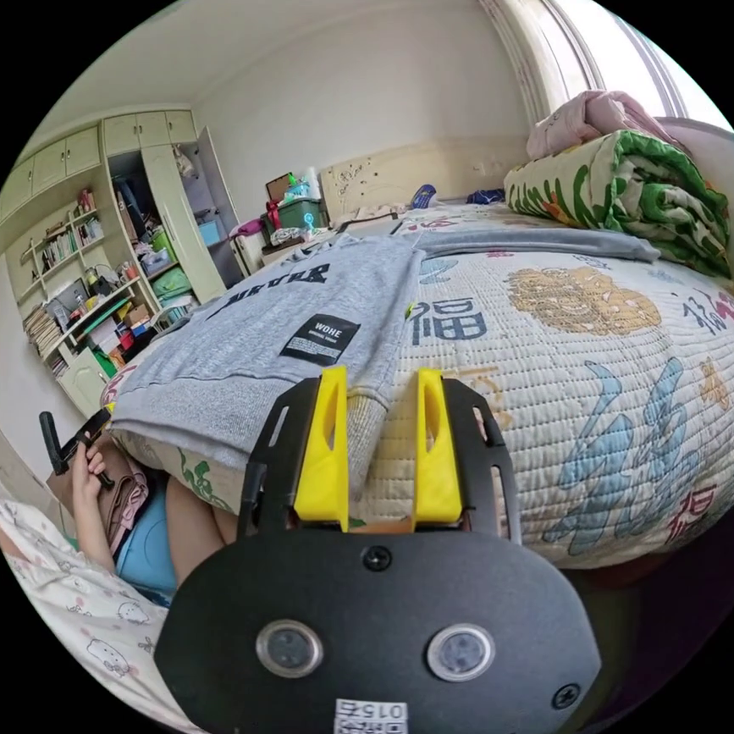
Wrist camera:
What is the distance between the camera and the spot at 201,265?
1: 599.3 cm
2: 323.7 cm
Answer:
2: 323.7 cm
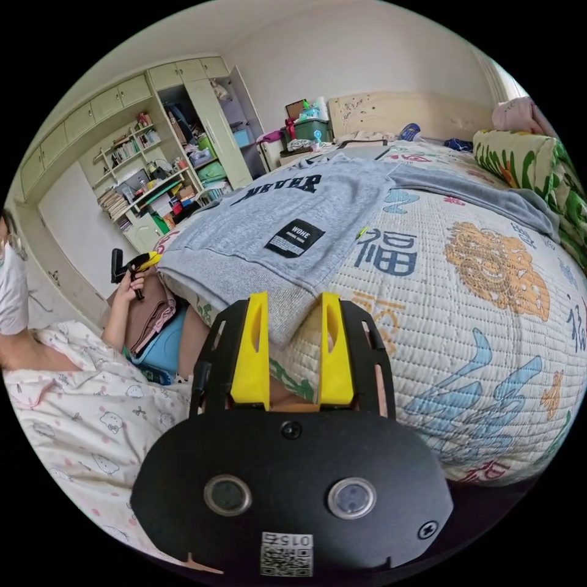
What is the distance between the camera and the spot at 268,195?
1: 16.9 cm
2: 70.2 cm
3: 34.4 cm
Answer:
2: 70.2 cm
